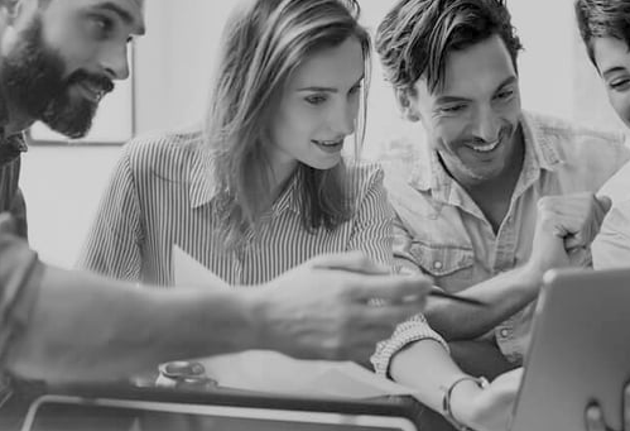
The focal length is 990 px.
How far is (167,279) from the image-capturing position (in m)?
0.91

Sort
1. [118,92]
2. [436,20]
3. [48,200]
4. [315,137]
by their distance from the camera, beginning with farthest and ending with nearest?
[118,92]
[48,200]
[436,20]
[315,137]

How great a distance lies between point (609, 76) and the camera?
960mm

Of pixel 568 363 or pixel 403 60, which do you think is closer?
pixel 568 363

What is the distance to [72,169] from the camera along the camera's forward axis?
148 cm

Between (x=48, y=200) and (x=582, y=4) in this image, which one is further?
(x=48, y=200)

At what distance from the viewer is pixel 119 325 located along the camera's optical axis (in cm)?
52

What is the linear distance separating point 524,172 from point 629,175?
137 millimetres

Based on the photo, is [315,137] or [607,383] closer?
[607,383]

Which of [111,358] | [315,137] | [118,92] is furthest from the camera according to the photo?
[118,92]

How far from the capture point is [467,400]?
30.2 inches

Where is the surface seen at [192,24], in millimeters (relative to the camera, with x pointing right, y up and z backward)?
(-230, 360, -1879)

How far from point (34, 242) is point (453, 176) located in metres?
0.47

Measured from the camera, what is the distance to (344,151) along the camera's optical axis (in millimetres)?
954

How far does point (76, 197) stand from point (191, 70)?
650 millimetres

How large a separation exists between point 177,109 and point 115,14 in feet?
4.14

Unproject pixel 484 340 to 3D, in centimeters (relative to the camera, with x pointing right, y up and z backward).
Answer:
(18, -14, -106)

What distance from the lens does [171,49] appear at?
1.94 metres

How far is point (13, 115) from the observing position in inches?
24.7

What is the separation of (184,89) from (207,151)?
1.02 m

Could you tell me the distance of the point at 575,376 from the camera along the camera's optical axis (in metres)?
0.59

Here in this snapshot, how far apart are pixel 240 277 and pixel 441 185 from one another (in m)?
0.32

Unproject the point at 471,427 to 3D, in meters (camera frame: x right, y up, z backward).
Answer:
(0.12, -0.17, -0.77)
